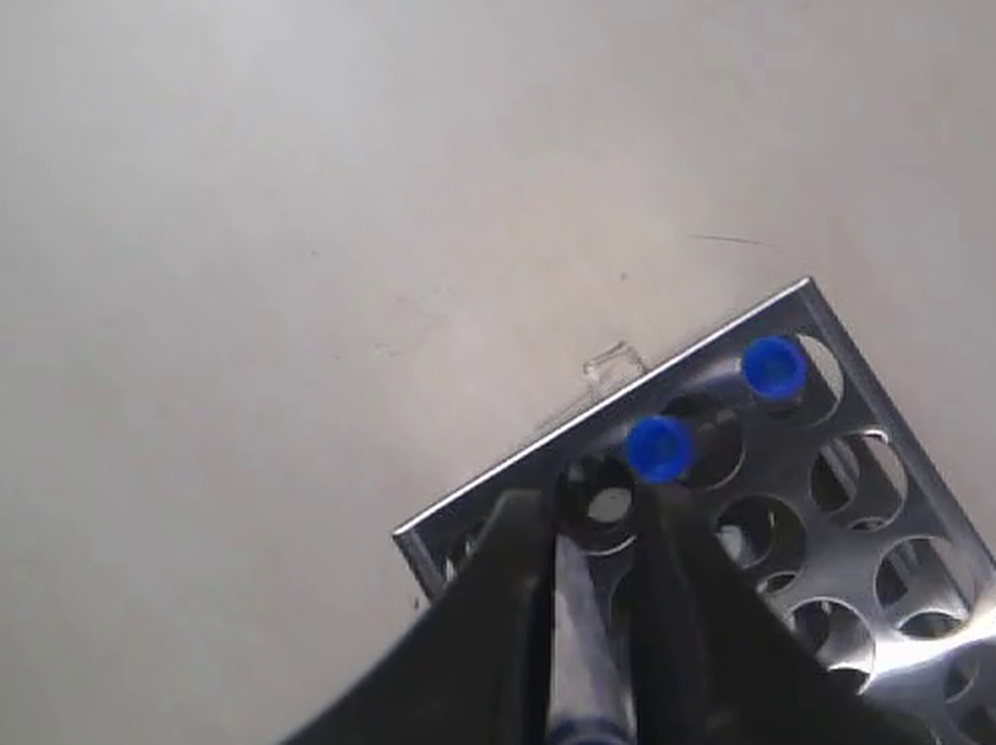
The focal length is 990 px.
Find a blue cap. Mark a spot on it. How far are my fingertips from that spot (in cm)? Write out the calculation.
Where the fingertips would meet: at (598, 562), depth: about 12.0 cm
Blue cap: at (656, 449), depth: about 19.5 cm
Forward = object depth - fingertip depth = 19.5 - 12.0 = 7.5 cm
Right of the fingertips: about 1.1 cm
Down from the fingertips: about -0.2 cm
Straight-line distance = sqrt(forward^2 + right^2 + down^2) = sqrt(7.5^2 + 1.1^2 + (-0.2)^2) = 7.6 cm
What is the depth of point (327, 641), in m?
0.294
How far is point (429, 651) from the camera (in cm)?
8.0
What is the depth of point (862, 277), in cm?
31.5
